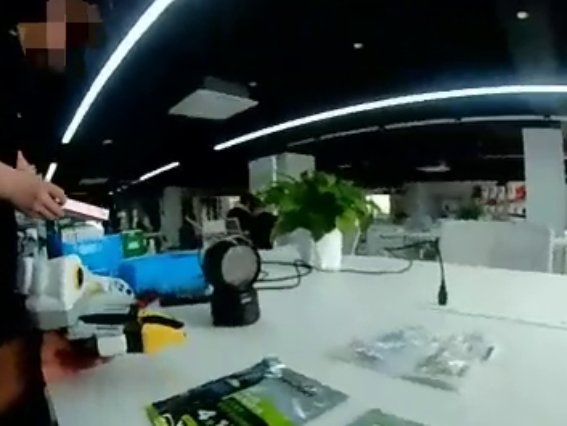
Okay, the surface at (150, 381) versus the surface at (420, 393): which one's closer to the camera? the surface at (420, 393)
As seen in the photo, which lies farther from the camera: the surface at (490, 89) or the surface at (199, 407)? the surface at (490, 89)
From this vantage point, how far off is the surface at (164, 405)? 25.9 centimetres
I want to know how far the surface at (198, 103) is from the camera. 420.4 centimetres
